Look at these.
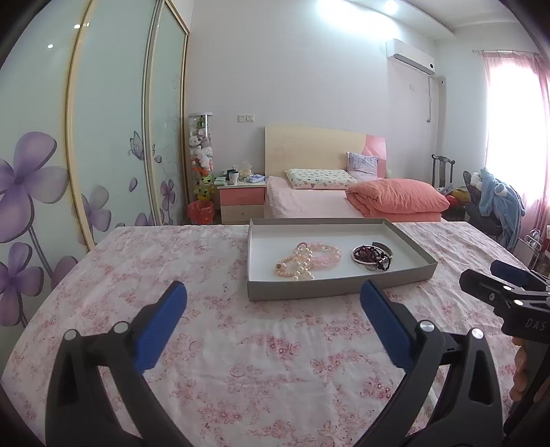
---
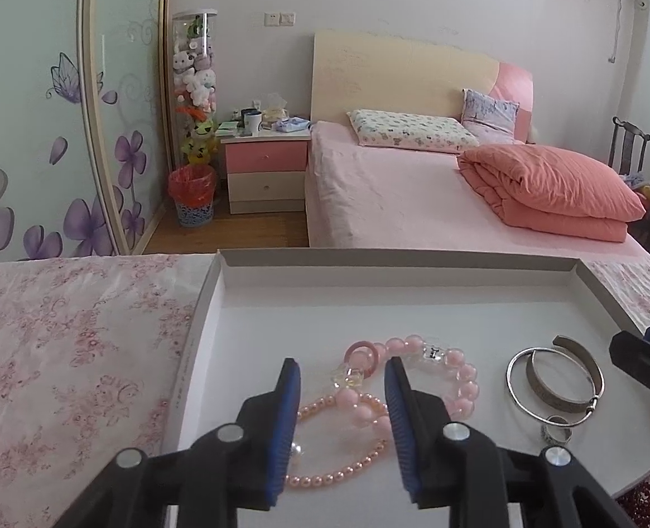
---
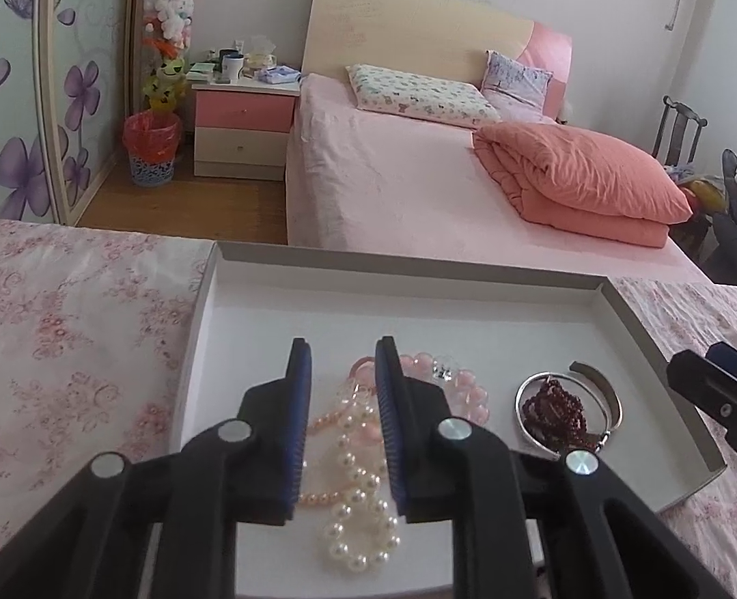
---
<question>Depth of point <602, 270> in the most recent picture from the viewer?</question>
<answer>3 feet</answer>
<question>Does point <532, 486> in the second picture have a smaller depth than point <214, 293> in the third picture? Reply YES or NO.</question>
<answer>YES</answer>
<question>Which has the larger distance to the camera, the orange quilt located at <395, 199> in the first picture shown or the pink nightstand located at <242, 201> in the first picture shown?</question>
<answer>the pink nightstand</answer>
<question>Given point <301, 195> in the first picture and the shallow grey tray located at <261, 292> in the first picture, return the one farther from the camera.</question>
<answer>point <301, 195> in the first picture</answer>
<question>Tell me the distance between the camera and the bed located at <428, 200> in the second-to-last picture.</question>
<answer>4 feet</answer>
